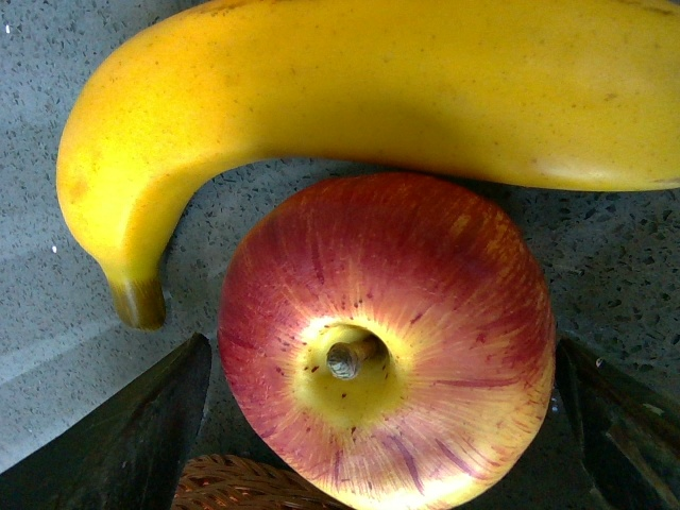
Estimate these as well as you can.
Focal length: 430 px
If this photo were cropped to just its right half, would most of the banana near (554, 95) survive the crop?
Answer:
yes
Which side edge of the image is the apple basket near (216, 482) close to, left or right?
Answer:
left
